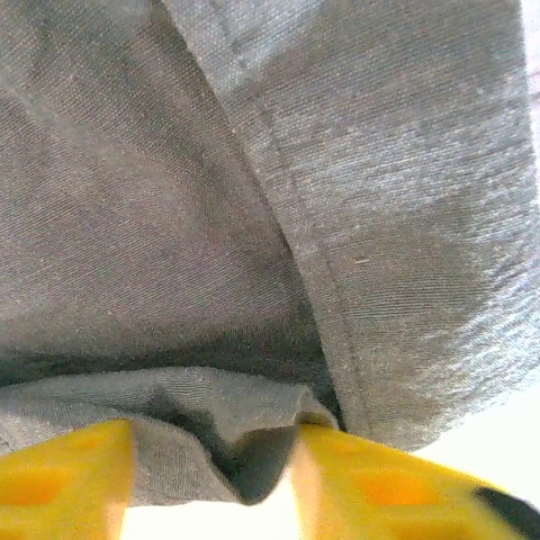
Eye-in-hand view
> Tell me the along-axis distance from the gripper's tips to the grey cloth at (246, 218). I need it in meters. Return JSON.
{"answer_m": 0.017}
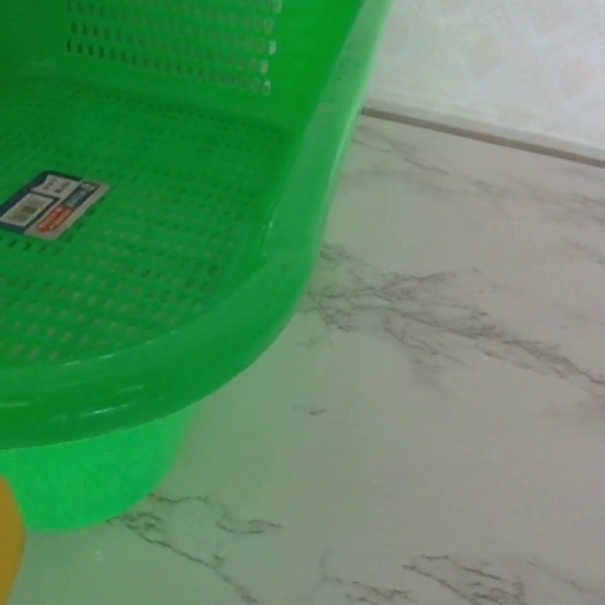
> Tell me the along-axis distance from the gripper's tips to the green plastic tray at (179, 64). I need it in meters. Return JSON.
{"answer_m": 0.371}
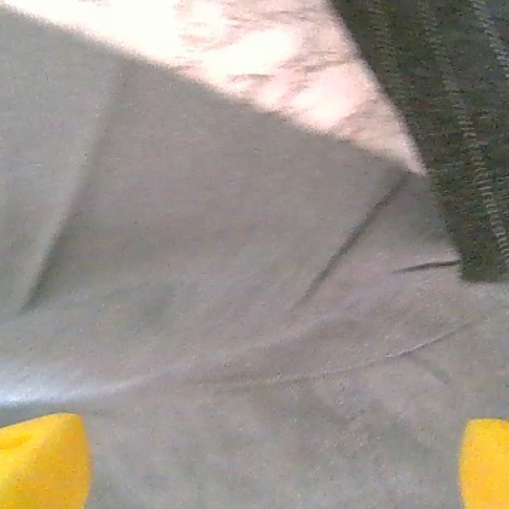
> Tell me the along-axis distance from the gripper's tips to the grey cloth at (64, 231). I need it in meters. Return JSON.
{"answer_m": 0.099}
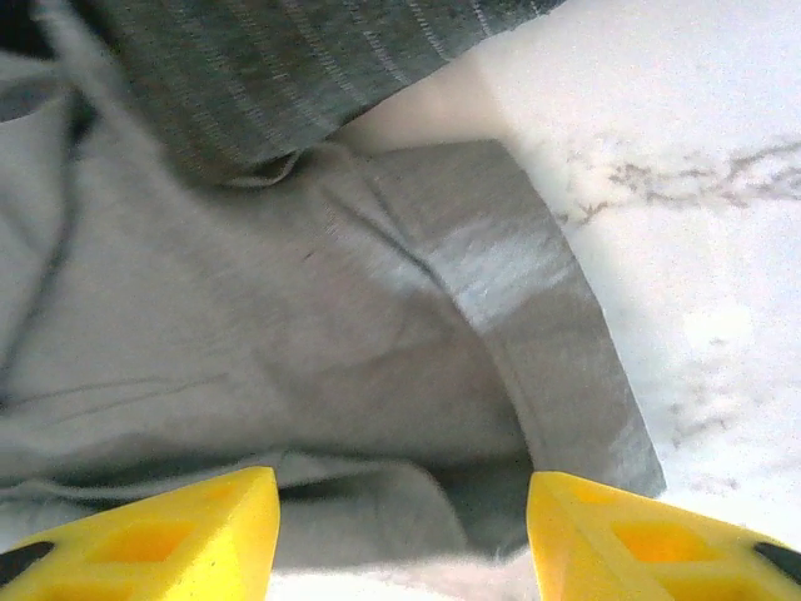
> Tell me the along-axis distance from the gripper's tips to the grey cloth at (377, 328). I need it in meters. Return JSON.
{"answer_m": 0.094}
